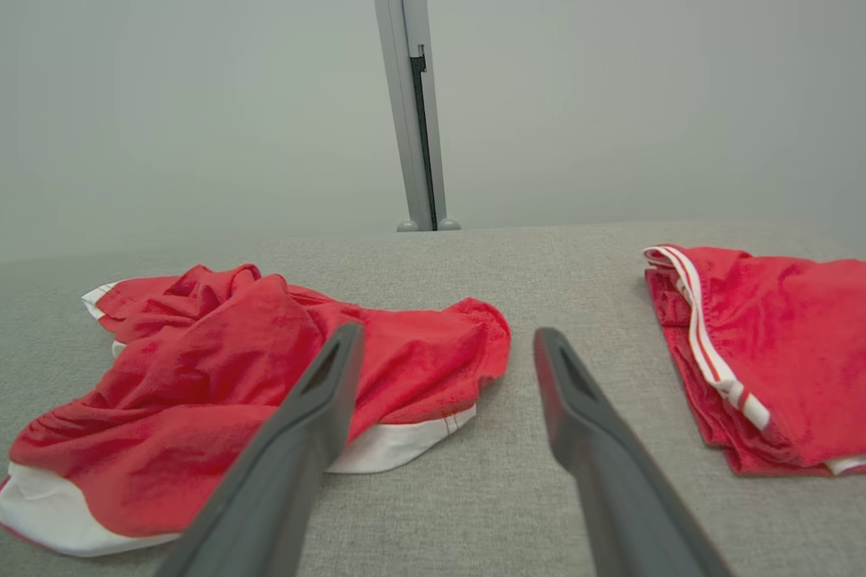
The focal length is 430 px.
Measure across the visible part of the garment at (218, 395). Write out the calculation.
True size ≈ 25.0 cm
Edges: (18, 436), (509, 338)
Size in pixels = √((509 - 18)² + (436 - 338)²) = 501 px
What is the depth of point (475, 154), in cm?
66.3
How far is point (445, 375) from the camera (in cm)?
22.8
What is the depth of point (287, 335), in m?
0.214
